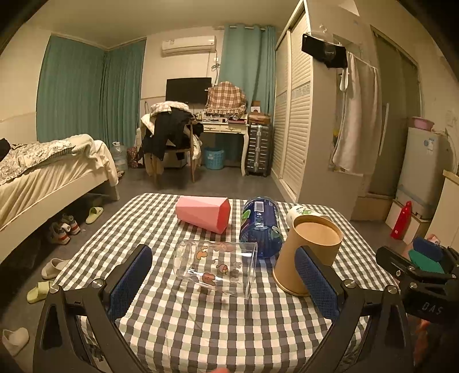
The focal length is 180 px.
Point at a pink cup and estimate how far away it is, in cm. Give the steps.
Position in the image: (205, 214)
Edges: (202, 228), (203, 196)
Size in the image = √((203 - 202)² + (228 - 196)²) = 32 px
Physical size ≈ 6.0 cm
Depth = focal length × physical size / size in the image = 180 × 6.0 / 32 = 33.8 cm
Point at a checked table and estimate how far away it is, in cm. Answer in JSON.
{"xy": [201, 321], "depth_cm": 16.3}
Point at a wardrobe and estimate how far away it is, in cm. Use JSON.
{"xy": [298, 115], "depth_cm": 149.1}
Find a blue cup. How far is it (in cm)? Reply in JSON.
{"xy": [259, 227], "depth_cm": 25.0}
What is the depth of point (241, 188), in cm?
200.6
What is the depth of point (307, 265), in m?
0.088
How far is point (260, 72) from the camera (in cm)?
220.2
